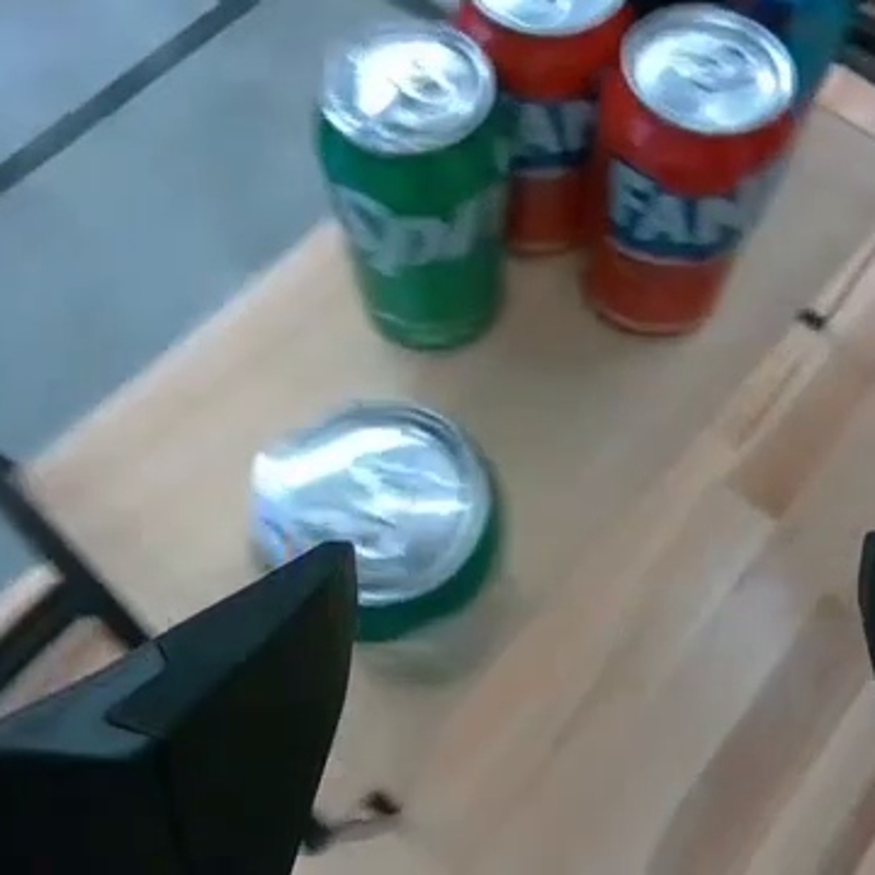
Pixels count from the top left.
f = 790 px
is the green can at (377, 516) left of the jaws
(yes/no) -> yes
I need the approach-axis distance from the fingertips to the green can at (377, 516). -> 8.5 cm ahead.
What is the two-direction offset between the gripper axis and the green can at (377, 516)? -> Go 4.7 cm left and 3.0 cm down.
